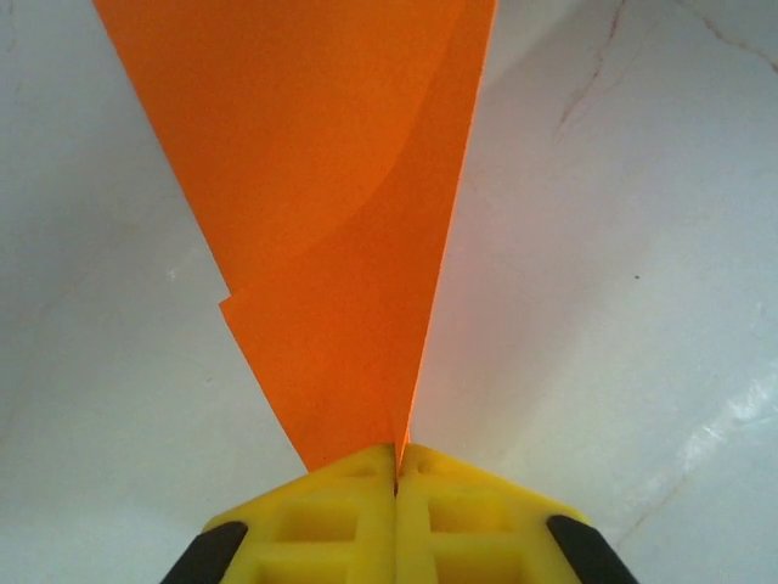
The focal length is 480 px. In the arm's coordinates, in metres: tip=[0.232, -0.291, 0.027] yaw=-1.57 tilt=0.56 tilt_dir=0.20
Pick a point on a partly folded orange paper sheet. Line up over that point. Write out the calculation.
Partly folded orange paper sheet: pixel (340, 245)
Spot straight below the gripper: (404, 455)
Offset right in the picture ≈ -0.014 m
Offset up in the picture ≈ 0.047 m
Picture right, in the arm's axes = (cos(yaw), sin(yaw)) = (cos(-1.57), sin(-1.57)) = (0.001, -1.000)
Picture up, in the arm's axes = (-sin(yaw), cos(yaw)) = (1.000, 0.001)
Move = offset right * picture right + offset up * picture up = -0.014 * (0.001, -1.000) + 0.047 * (1.000, 0.001) = (0.047, 0.014) m
Target = tip + move = (0.232, -0.291) + (0.047, 0.014) = (0.279, -0.277) m
Distance to move = sqrt(0.047^2 + 0.014^2) = 0.049 m
Lined up to begin with (within 0.02 m)? 0.049 >= 0.02, so no
